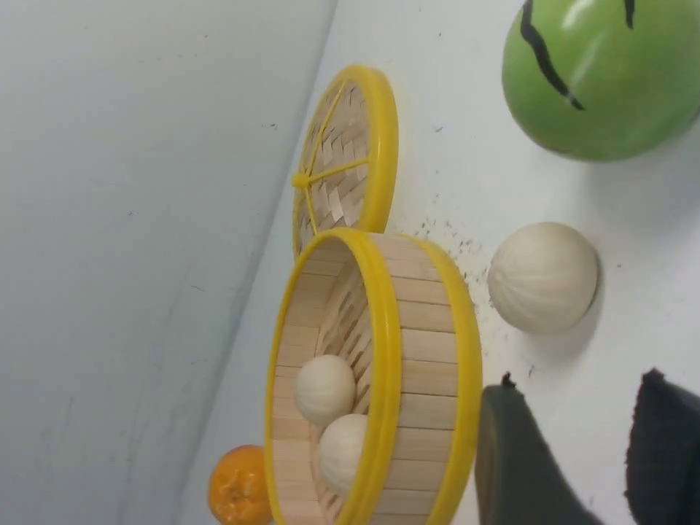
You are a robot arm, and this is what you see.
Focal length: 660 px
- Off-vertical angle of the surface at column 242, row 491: 41 deg
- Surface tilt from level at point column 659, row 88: 89 deg
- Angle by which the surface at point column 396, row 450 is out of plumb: 4 deg
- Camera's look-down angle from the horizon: 22 deg
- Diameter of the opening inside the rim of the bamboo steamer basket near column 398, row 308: 216 millimetres
